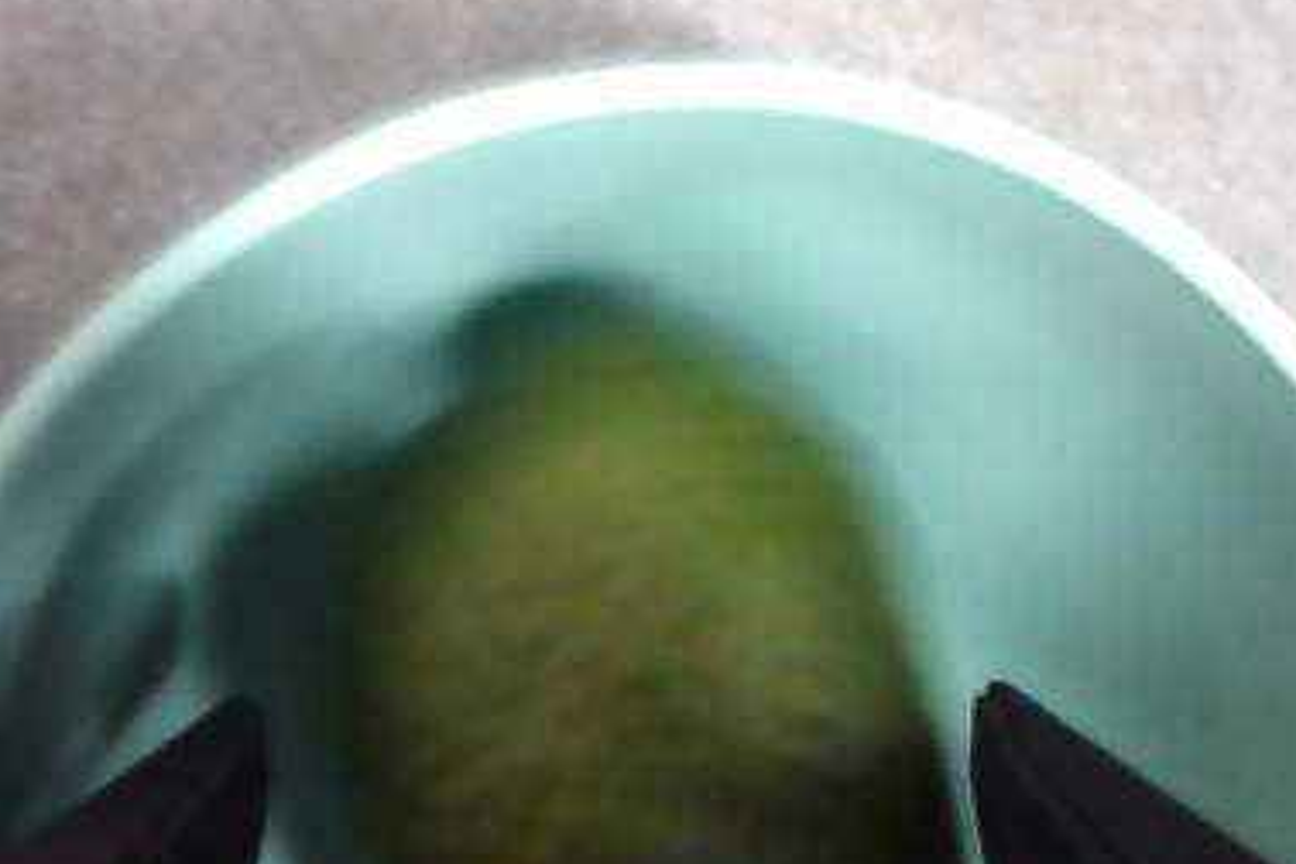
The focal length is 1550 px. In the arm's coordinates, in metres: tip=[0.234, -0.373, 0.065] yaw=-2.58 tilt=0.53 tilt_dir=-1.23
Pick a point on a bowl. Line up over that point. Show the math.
Bowl: at (1136, 512)
Spot straight below the gripper: (638, 736)
Error right in the picture ≈ 0.046 m
Error up in the picture ≈ 0.018 m
Picture right, in the arm's axes = (cos(yaw), sin(yaw)) = (cos(-2.58), sin(-2.58)) = (-0.846, -0.533)
Picture up, in the arm's axes = (-sin(yaw), cos(yaw)) = (0.533, -0.846)
Move = error right × picture right + error up × picture up = 0.046 × (-0.846, -0.533) + 0.018 × (0.533, -0.846) = (-0.029, -0.040) m
Target = tip + move = (0.234, -0.373) + (-0.029, -0.040) = (0.205, -0.413) m
Distance to move = √((-0.029)² + (-0.040)²) = 0.049 m
Lined up before moving (within 0.02 m)? 0.049 ≥ 0.02, so no
